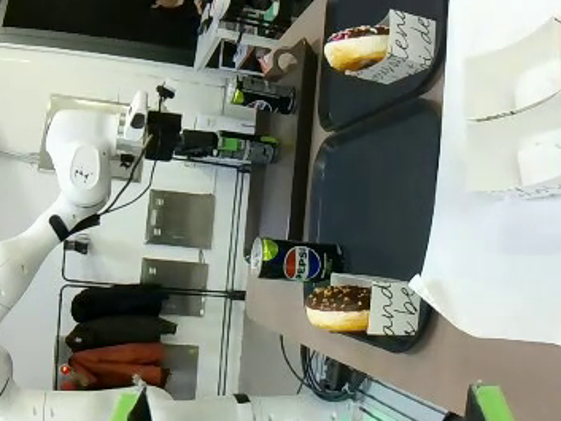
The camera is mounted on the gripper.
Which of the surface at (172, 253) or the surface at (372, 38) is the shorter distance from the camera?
The surface at (372, 38)
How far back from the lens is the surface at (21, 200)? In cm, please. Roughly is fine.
Approximately 318 centimeters
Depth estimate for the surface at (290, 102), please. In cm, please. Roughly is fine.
Approximately 99 centimeters
